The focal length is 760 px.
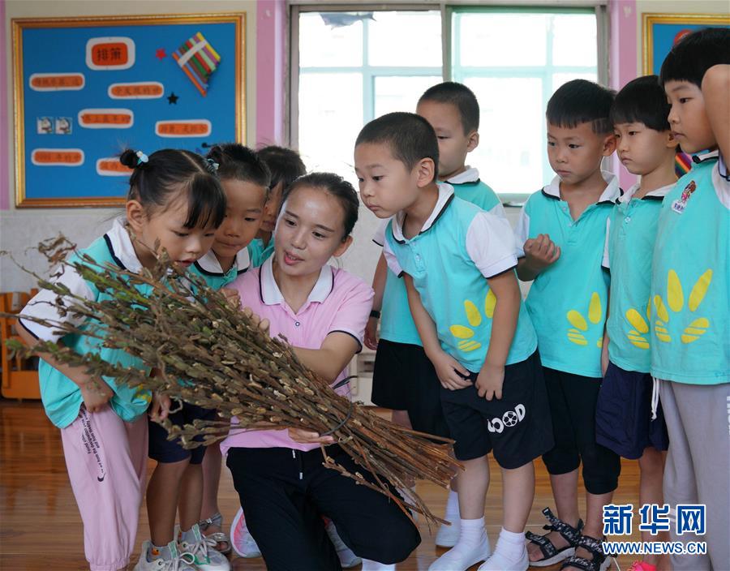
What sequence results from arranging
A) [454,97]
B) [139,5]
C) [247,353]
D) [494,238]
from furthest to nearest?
[139,5] > [454,97] > [494,238] > [247,353]

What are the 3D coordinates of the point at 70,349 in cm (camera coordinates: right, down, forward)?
(-53, 12, 137)

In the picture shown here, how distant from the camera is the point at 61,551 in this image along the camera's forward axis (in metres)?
2.05

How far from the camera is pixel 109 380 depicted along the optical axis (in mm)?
1638

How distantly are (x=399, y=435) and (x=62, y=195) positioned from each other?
346 cm

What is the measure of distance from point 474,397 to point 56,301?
101cm

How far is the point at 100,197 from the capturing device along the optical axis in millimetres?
4508

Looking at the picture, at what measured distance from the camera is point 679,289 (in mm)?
1553

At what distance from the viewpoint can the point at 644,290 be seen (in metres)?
1.76

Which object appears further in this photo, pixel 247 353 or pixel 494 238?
pixel 494 238

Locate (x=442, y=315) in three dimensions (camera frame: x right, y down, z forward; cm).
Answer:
(19, 7, 187)

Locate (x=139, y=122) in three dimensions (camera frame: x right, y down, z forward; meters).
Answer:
(-1.32, -0.95, 4.43)

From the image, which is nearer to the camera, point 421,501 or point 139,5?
point 421,501

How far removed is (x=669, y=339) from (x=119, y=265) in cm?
117

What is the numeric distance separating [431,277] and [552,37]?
3163mm

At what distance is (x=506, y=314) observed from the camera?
179 cm

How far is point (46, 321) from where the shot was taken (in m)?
1.50

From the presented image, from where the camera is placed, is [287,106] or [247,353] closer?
[247,353]

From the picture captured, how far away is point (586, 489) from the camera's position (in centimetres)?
194

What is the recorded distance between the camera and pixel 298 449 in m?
1.81

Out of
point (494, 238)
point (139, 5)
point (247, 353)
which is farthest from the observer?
point (139, 5)

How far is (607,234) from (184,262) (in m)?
1.03

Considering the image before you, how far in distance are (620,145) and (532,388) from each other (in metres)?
0.63
